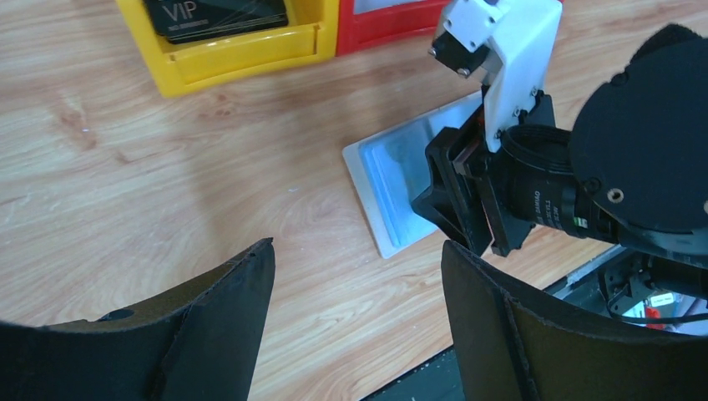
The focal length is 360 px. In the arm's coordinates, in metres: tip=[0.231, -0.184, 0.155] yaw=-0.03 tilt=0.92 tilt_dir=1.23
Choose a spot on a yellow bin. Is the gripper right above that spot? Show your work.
Yellow bin: at (251, 54)
Going straight down, the gripper lands at: (288, 219)
Error right in the picture ≈ -0.032 m
Error up in the picture ≈ 0.109 m
Picture right, in the arm's axes = (cos(yaw), sin(yaw)) = (cos(-0.03), sin(-0.03)) = (1.000, -0.030)
Picture up, in the arm's axes = (-sin(yaw), cos(yaw)) = (0.030, 1.000)
Move = error right × picture right + error up × picture up = -0.032 × (1.000, -0.030) + 0.109 × (0.030, 1.000) = (-0.029, 0.110) m
New position = tip + move = (0.231, -0.184) + (-0.029, 0.110) = (0.202, -0.074) m
Length of the move = √((-0.029)² + 0.110²) = 0.114 m
Lined up (within 0.02 m)? 0.114 ≥ 0.02, so no
